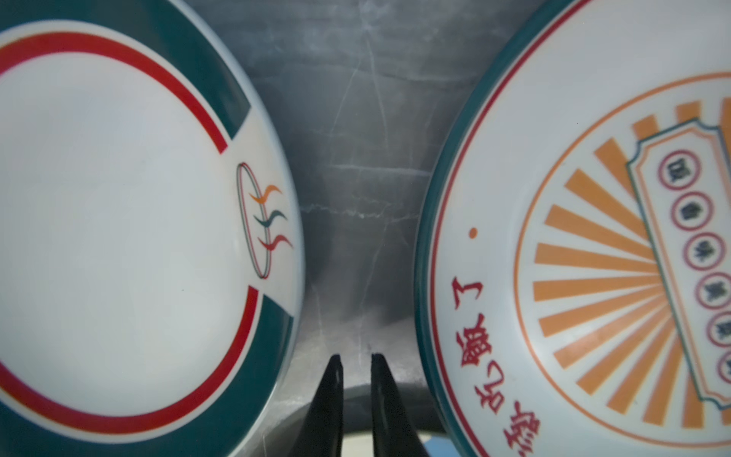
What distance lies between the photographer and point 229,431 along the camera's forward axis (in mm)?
99

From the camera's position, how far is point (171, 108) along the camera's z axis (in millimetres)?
100

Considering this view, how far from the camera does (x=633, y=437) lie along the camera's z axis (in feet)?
0.323

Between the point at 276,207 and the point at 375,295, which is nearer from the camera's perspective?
the point at 276,207

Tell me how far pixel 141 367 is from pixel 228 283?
0.060 metres

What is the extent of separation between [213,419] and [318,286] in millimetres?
65

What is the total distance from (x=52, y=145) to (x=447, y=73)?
0.165 meters

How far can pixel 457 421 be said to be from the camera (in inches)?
3.43

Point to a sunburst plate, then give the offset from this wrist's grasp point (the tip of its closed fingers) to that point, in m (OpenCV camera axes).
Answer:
(594,257), offset (0.088, -0.038, -0.001)

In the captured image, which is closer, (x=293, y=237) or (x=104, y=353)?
(x=293, y=237)

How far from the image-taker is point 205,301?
110 millimetres

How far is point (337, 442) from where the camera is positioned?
7.9 centimetres

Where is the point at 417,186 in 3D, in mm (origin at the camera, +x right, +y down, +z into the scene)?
(24, -13, 103)

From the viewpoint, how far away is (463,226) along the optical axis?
8.8cm

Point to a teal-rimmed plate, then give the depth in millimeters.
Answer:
(118, 238), 112 millimeters

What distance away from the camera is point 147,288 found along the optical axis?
113 millimetres

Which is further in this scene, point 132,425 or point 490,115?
point 132,425

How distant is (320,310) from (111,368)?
3.99 inches

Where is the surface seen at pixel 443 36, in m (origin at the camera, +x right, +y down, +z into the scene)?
(0.033, -0.065, 0.096)
